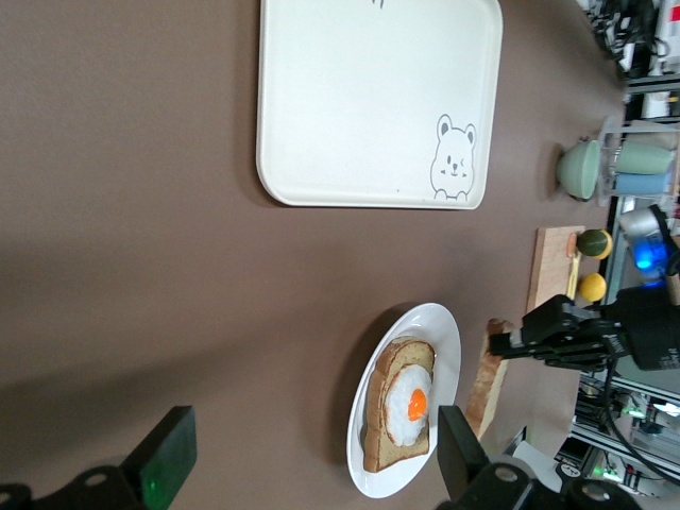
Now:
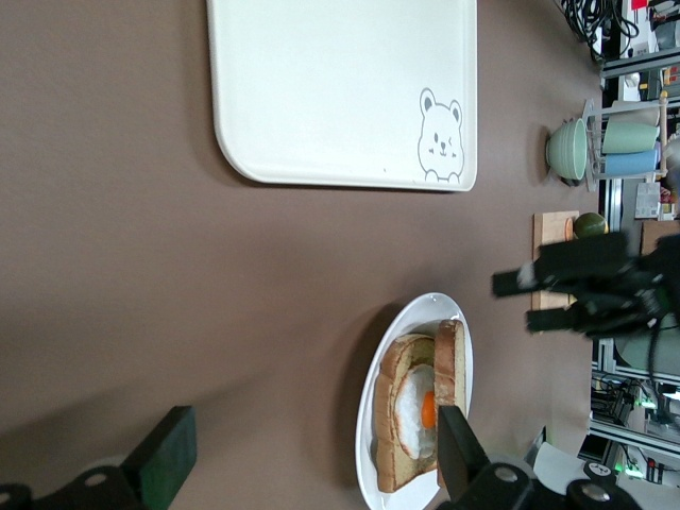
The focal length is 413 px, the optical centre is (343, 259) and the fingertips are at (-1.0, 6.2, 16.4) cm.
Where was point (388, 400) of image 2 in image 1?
[380, 393]
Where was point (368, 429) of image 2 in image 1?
[359, 417]
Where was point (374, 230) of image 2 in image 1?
[383, 244]
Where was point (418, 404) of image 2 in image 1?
[406, 399]
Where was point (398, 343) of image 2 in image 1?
[394, 345]
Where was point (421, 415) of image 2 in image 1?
[407, 409]
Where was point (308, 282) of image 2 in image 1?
[319, 289]
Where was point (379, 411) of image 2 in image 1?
[371, 402]
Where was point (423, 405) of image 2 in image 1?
[410, 400]
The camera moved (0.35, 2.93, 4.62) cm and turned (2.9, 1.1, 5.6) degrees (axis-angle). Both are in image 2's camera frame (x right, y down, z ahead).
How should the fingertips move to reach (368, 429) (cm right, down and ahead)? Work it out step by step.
Match in image 1: (359, 417)
Lens distortion: small
Without the rotation = (359, 417) rotated by (-2.9, -1.1, -5.6) degrees = (368, 439)
Parallax in y = 439 - 429 = 10 px
Pixels from centre = 439 - 259 = 180 px
Depth = (focal length * move down - pixels from centre * move ahead) / parallax = (413 * 2.93 - 180 * 4.62) / 10 = (1210.09 - 831.6) / 10 = 378.49 / 10 = 37.8 cm
Right of the camera = (x - centre x) * depth / focal length = (368 - 343) * 37.8 / 413 = 2.3 cm
Down from the camera = (y - centre y) * depth / focal length = (429 - 259) * 37.8 / 413 = 15.6 cm
Offset = (right, down, depth) - fingertips = (2.3, 15.6, 37.8) - (-1.0, 6.2, 16.4) = (3.3, 9.4, 21.4) cm
If I closed now, would that point be between the fingertips? no
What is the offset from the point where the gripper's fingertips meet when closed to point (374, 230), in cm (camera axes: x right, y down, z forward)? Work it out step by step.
Match in image 1: (383, 244)
Lens distortion: small
Without the rotation = (383, 244) rotated by (-2.9, -1.1, -5.6) degrees = (374, 261)
Parallax in y = 261 - 230 = 31 px
Pixels from centre = 261 - 259 = 2 px
Depth = (focal length * move down - pixels from centre * move ahead) / parallax = (413 * 2.93 - 2 * 4.62) / 31 = (1210.09 - 9.24) / 31 = 1200.85 / 31 = 38.7 cm
Right of the camera = (x - centre x) * depth / focal length = (374 - 343) * 38.7 / 413 = 2.9 cm
Down from the camera = (y - centre y) * depth / focal length = (230 - 259) * 38.7 / 413 = -2.7 cm
Offset = (right, down, depth) - fingertips = (2.9, -2.7, 38.7) - (-1.0, 6.2, 16.4) = (3.9, -8.9, 22.3) cm
If I closed now, would that point be between the fingertips? no
